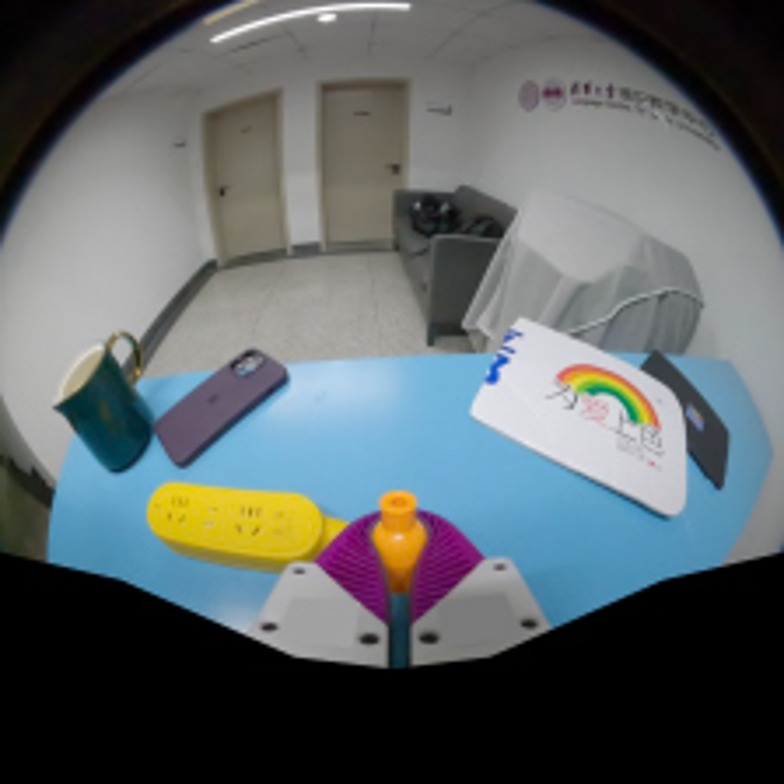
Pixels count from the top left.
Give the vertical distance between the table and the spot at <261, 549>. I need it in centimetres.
Approximately 3.4 centimeters.
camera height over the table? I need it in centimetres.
Approximately 23.0 centimeters.
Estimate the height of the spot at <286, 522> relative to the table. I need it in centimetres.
Approximately 3.3 centimeters.
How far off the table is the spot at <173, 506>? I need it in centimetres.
Approximately 3.6 centimeters.
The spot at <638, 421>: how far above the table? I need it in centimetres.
Approximately 1.6 centimeters.
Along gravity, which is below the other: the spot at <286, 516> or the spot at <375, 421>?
The spot at <375, 421>.
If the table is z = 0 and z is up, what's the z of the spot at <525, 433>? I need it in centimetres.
Approximately 0.0 centimeters.
